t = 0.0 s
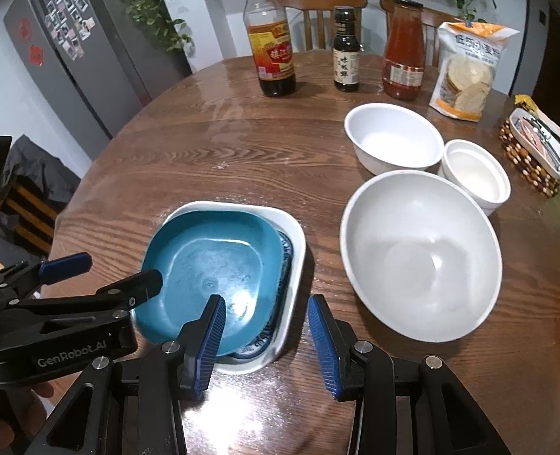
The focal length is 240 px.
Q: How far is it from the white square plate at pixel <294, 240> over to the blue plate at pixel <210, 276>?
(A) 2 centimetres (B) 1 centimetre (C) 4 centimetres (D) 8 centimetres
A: (D)
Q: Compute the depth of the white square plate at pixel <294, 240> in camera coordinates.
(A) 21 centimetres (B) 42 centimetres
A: (A)
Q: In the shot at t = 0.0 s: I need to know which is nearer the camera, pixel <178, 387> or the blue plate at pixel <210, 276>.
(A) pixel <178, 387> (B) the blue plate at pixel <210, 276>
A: (A)
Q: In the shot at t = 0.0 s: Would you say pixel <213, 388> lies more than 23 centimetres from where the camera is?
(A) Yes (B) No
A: (B)
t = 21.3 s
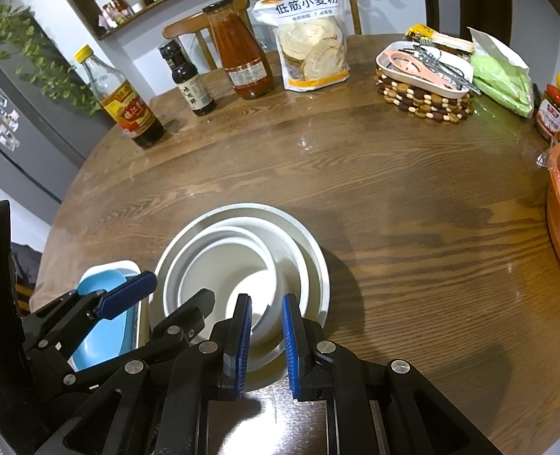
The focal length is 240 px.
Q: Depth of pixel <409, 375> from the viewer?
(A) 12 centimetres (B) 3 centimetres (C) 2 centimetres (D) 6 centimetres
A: (D)
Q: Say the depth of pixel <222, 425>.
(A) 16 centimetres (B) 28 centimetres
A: (A)
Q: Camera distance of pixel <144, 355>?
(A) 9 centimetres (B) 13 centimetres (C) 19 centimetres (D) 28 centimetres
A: (A)
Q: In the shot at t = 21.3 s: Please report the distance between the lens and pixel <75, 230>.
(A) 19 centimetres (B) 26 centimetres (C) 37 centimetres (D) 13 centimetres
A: (C)
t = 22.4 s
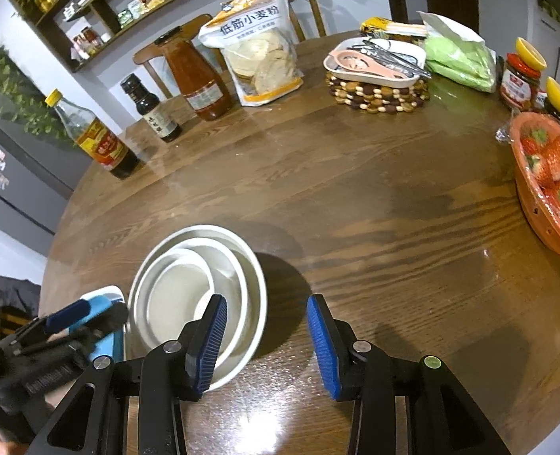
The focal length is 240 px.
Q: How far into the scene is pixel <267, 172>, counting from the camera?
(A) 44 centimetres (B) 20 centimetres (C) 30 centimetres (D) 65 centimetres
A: (C)
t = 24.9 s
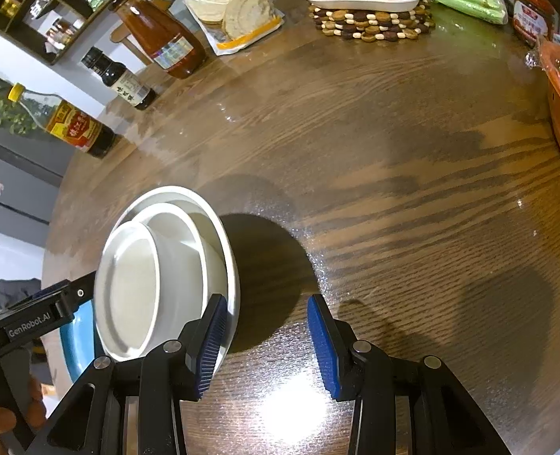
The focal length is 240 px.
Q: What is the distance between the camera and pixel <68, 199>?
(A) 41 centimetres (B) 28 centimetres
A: (A)
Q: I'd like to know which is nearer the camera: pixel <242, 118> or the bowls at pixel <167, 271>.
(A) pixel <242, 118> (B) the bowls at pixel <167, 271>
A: (B)
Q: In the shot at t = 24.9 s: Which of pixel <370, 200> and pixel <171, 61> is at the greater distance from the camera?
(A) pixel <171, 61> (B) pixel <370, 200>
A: (A)
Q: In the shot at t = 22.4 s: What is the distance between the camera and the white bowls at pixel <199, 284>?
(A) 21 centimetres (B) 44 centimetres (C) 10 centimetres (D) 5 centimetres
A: (A)
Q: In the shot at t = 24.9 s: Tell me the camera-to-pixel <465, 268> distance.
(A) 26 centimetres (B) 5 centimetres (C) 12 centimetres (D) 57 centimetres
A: (C)
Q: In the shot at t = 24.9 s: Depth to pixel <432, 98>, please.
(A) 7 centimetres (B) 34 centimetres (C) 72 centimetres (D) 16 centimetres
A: (D)
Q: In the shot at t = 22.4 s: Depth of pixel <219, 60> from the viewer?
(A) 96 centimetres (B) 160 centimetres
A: (A)
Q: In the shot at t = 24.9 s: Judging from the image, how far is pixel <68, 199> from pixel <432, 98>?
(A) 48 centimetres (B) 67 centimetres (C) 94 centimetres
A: (B)
